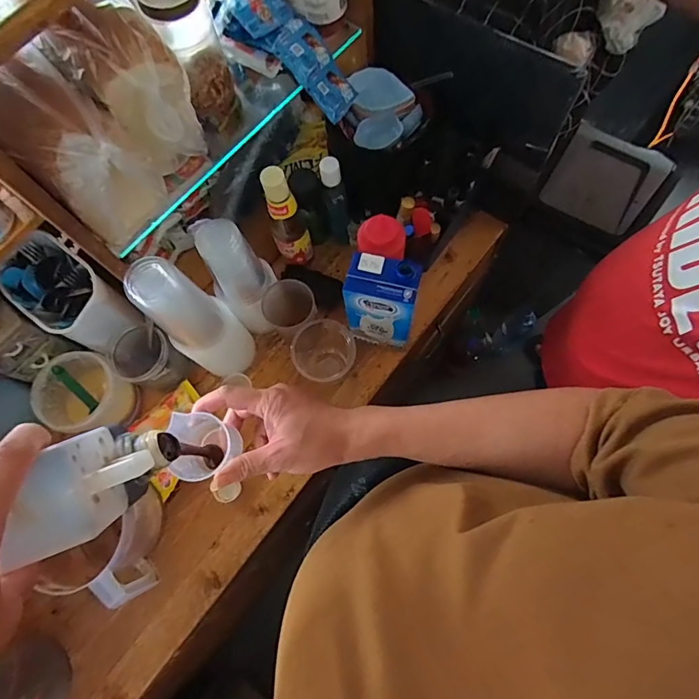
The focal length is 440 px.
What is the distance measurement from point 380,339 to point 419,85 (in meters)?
0.389

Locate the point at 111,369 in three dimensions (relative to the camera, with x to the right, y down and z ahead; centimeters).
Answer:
(-35.5, 3.1, 65.8)

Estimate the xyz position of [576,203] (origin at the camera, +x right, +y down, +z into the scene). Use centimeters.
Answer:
(54.4, -34.8, 105.4)

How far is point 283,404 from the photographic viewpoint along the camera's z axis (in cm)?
39.3

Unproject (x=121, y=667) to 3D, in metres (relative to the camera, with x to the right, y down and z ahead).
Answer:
(-0.318, 0.444, 0.617)

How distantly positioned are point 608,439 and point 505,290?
3.806ft

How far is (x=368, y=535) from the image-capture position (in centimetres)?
36.3

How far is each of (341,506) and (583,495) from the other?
0.889 feet

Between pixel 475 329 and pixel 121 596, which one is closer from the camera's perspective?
pixel 121 596

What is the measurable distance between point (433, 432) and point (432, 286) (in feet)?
1.359

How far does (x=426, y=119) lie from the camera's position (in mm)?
659

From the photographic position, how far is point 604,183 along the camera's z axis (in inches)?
40.51

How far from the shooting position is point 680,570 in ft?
0.643

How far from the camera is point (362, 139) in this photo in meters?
0.644

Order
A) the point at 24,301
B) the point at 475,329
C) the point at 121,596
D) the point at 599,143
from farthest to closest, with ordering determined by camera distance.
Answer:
the point at 475,329 > the point at 599,143 > the point at 24,301 > the point at 121,596

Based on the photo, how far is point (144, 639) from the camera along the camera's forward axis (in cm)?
62.6

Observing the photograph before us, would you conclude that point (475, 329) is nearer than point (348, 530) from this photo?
No

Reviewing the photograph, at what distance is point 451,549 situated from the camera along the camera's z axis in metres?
0.295

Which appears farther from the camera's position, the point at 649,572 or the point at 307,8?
the point at 307,8

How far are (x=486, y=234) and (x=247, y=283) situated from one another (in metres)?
0.434

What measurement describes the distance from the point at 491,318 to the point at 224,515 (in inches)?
45.31

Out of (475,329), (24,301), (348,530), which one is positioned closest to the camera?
(348,530)

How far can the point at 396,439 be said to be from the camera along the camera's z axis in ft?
1.288
